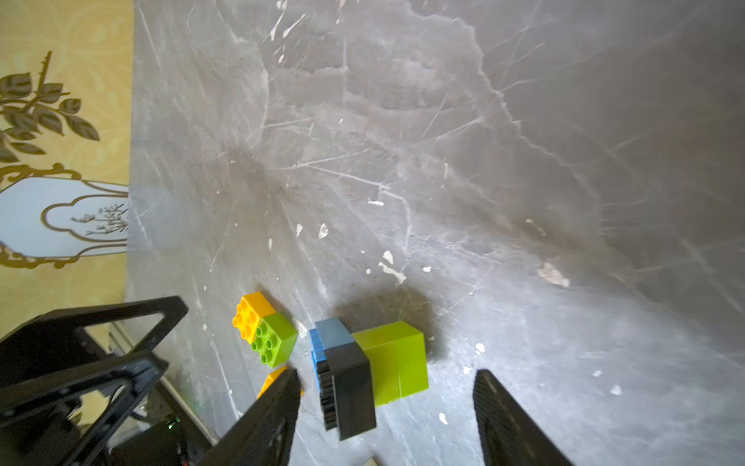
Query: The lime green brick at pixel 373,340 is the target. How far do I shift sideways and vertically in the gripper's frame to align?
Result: Left: 0.2 inches / down: 1.3 inches.
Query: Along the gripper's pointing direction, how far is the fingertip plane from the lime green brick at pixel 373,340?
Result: 2.0 inches.
